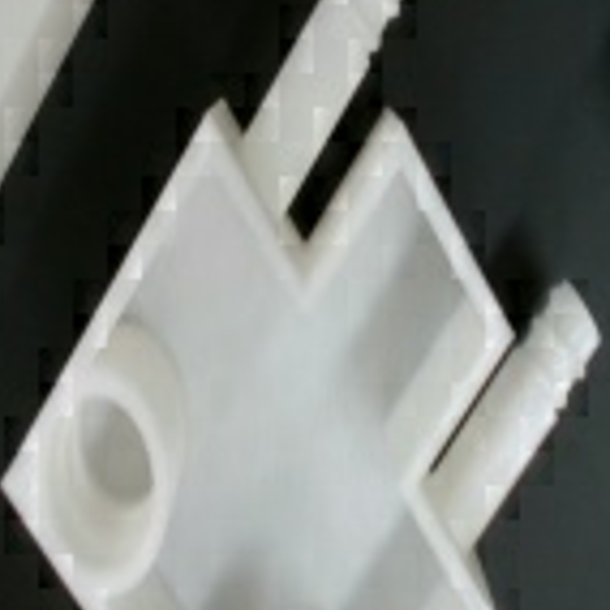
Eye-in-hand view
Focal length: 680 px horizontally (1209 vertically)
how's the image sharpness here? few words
Blurry, with blocky compression artifacts

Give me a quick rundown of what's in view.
A white, plastic-looking part with raised edges, notched corners and a round hollow boss fills most of the frame. Two ridged, rod-like pieces stick out beside it toward the upper right. The background is dark, with a bit of another pale object in the top left corner.

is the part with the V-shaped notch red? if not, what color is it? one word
White

Next, the distance between point x=315, y=324 and point x=277, y=337. In inches, please. Return JSON.
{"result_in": 0.4}

Distance of the point @ x=264, y=362 from the lens? In inches, please. Return JSON.
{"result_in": 7.3}

